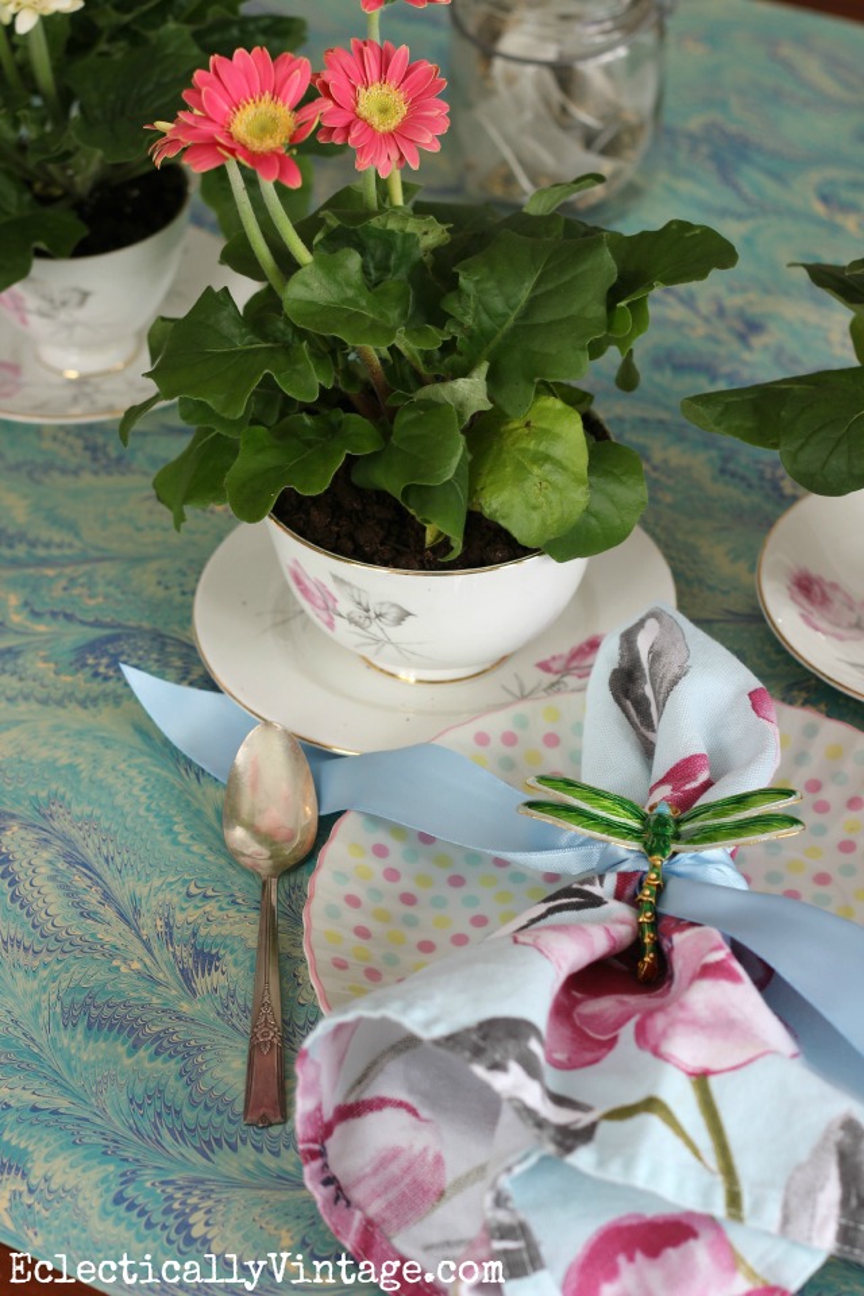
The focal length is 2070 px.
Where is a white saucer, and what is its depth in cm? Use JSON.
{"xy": [380, 701], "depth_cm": 65.5}
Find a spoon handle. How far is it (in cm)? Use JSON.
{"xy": [265, 1023], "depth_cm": 56.1}
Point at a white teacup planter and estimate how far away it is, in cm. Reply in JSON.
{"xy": [427, 606], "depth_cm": 61.6}
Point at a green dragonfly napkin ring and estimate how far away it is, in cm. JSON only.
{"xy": [663, 834], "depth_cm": 54.4}
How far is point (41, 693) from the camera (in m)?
0.67
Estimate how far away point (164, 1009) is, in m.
0.58
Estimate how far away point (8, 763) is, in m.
0.65
